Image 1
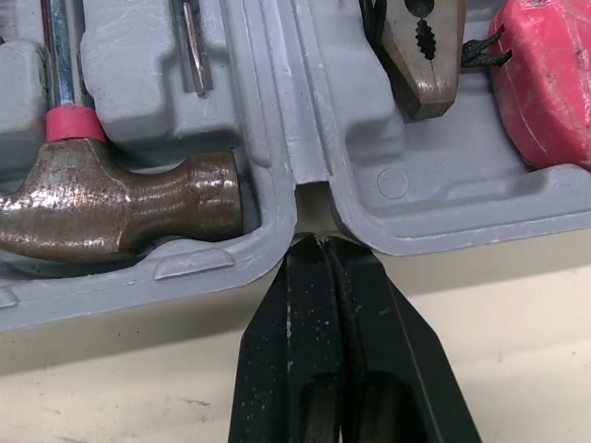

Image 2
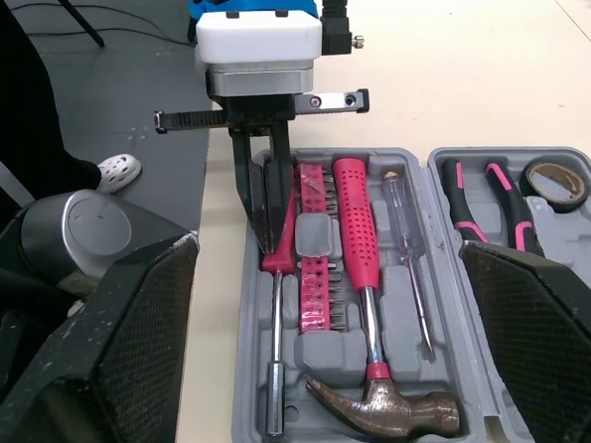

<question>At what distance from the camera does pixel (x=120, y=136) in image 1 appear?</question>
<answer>Maybe 8.8 cm.</answer>
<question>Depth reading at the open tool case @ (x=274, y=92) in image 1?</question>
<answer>It's 8.6 cm away.</answer>
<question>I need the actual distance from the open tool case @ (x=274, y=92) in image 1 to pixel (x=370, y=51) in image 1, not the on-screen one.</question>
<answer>I'd say 2.6 cm.</answer>
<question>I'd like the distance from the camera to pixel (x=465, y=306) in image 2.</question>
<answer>Looks like 21.2 cm.</answer>
